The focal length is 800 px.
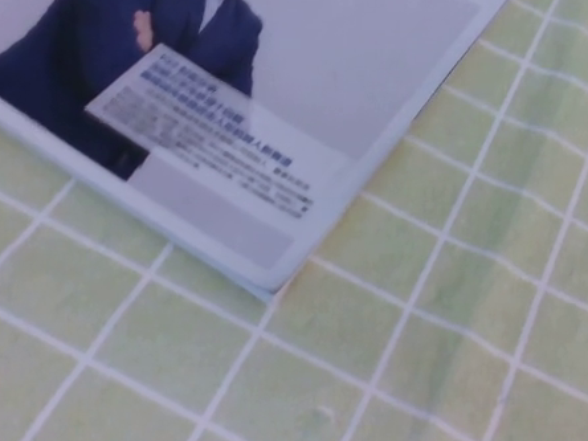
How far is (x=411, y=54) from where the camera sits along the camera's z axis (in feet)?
1.317

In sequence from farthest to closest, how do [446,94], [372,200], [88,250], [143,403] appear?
[446,94] → [372,200] → [88,250] → [143,403]

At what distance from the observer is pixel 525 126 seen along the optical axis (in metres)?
0.390

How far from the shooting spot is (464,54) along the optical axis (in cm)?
40.8

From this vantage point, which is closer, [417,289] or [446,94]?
[417,289]

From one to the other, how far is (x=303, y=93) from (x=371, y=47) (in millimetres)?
49

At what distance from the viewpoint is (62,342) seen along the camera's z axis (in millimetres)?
298

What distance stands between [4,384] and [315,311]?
4.53 inches

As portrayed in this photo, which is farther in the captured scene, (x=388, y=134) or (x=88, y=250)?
(x=388, y=134)

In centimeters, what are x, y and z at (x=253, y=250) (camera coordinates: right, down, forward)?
(-1.6, 1.2, 32.5)

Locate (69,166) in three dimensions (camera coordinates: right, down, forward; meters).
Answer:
(-0.092, -0.022, 0.336)

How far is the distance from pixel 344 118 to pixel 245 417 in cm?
14.9

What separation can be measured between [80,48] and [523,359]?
0.236m

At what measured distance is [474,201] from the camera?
36.1 cm

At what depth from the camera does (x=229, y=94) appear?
14.52 inches

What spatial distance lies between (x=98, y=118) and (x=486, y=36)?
0.671 ft

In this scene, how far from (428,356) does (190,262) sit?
102mm

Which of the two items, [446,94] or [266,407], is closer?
[266,407]

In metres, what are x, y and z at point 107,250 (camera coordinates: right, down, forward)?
(-0.072, 0.012, 0.320)

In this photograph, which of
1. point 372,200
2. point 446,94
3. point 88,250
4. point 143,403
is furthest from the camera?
point 446,94

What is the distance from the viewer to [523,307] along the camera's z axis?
336 mm

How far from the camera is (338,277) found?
0.330 metres

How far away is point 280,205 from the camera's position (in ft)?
1.118
